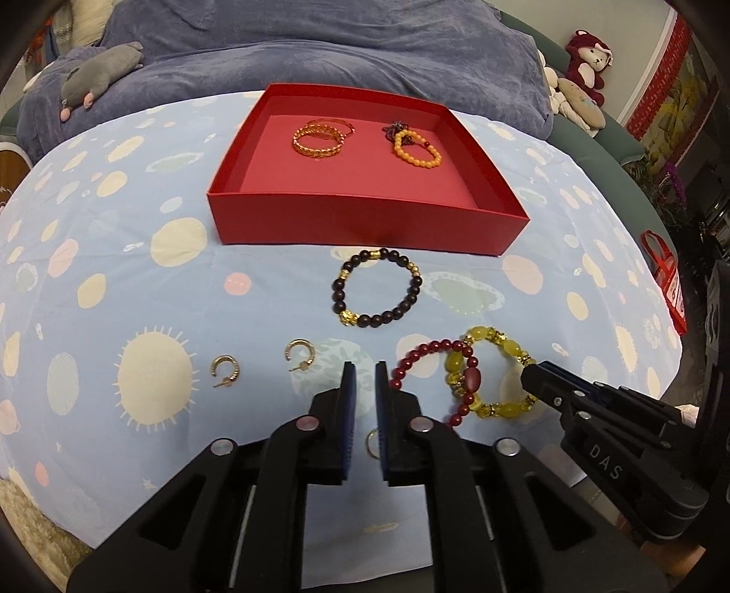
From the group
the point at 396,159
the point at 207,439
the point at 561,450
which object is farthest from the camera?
the point at 396,159

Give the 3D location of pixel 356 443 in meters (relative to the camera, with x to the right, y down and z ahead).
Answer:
(-0.005, 0.082, 0.143)

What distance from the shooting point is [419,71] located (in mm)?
741

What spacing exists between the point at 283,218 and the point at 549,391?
20.0 centimetres

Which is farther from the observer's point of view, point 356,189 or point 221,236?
point 356,189

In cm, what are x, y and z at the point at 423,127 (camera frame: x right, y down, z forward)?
(8.4, -24.5, 34.7)

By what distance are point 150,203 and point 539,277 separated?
38.7 centimetres

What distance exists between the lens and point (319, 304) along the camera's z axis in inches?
7.20

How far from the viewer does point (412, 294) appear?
195 mm

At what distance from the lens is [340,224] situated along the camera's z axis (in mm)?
188

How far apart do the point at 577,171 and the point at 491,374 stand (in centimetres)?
60.6

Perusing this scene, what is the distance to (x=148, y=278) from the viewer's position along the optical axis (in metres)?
0.164

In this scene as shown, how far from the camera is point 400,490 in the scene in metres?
0.132

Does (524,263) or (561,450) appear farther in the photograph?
(524,263)

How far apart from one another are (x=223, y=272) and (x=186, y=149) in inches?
7.97

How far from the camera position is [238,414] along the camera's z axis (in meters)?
0.137

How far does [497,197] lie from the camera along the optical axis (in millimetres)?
237
